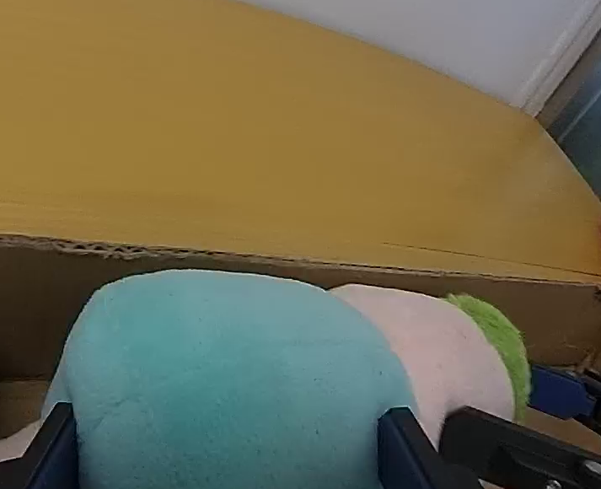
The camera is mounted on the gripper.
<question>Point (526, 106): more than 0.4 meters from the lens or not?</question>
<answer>Yep.</answer>
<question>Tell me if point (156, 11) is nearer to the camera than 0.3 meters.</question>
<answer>Nope.</answer>
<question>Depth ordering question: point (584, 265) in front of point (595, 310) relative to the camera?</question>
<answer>Nope.</answer>
